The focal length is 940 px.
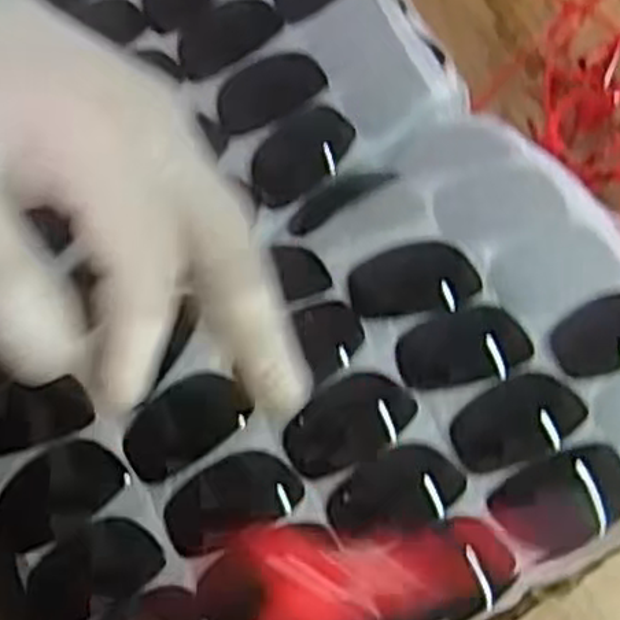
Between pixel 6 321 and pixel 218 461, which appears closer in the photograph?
pixel 6 321

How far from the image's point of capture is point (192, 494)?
37.9 centimetres

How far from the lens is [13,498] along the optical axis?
0.46 m

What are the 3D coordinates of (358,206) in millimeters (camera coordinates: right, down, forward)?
(21, -47, 421)

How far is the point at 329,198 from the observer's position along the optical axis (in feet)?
1.42

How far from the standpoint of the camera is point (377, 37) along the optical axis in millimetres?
449

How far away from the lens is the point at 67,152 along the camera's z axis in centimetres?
23.2

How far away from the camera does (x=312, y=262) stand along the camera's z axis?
0.41 m

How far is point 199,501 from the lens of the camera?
0.38 m

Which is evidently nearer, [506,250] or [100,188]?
[100,188]

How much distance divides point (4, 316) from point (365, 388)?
0.20 metres

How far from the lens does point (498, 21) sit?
0.59 metres

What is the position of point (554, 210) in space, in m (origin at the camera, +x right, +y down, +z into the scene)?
(0.108, -0.045, 0.418)

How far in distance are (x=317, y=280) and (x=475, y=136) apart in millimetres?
105

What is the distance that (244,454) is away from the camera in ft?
1.25

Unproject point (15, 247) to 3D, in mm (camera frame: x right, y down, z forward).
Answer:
(-75, -16, 233)

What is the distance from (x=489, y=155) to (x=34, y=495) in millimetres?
275

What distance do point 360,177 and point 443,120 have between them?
0.05 metres

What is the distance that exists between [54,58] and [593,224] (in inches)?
10.27

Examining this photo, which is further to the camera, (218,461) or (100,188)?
(218,461)

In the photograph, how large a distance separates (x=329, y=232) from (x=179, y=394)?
0.319 ft
